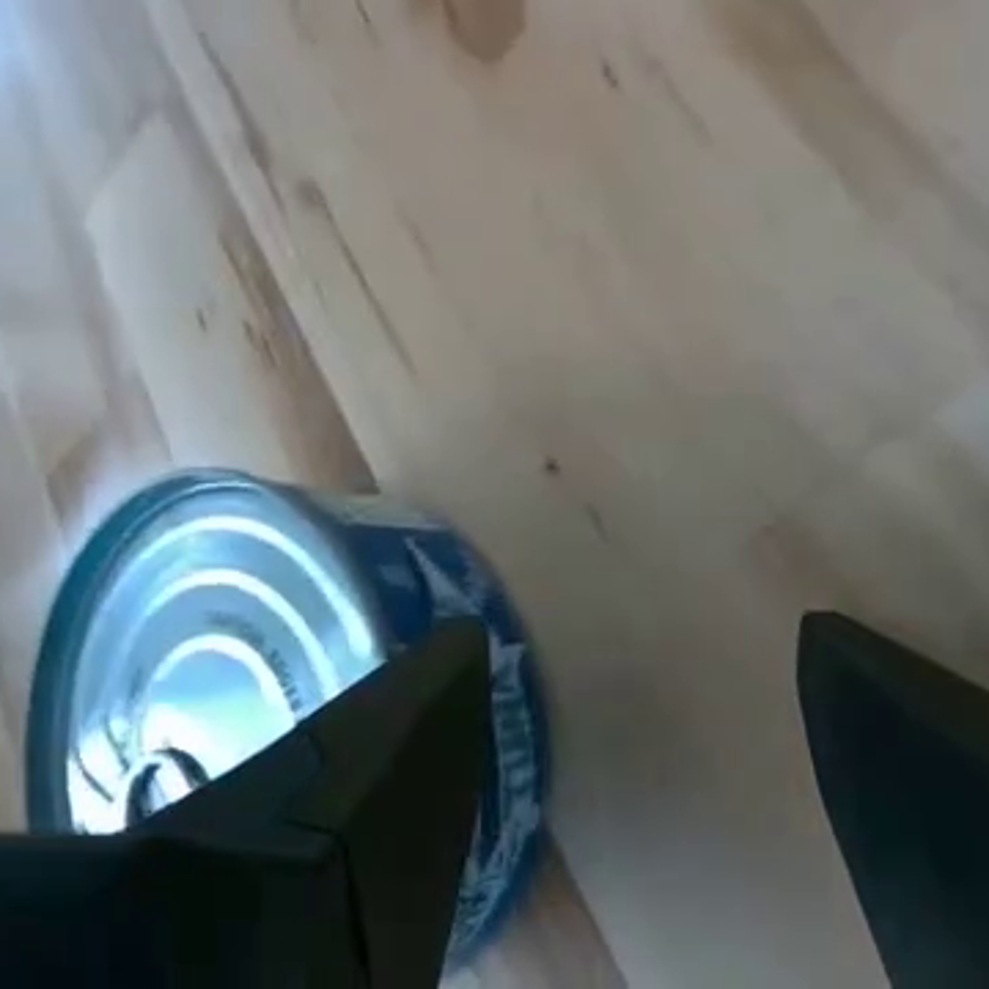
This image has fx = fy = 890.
What's the hand-relative offset to the blue albacore tuna tin seen at <254, 586>? I need it in inches. -> left 2.1, up 0.1 and forward 0.6
